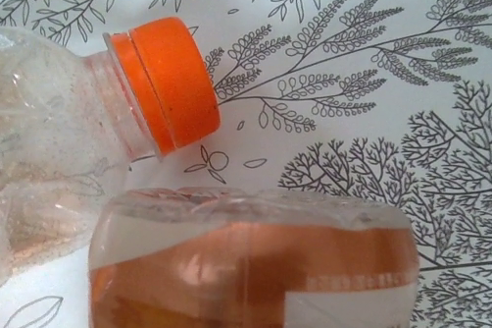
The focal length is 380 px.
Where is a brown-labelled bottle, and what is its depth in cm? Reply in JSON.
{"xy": [249, 323], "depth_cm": 5.0}
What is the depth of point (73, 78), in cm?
8.3
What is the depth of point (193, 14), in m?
0.116
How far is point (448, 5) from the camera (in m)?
0.111
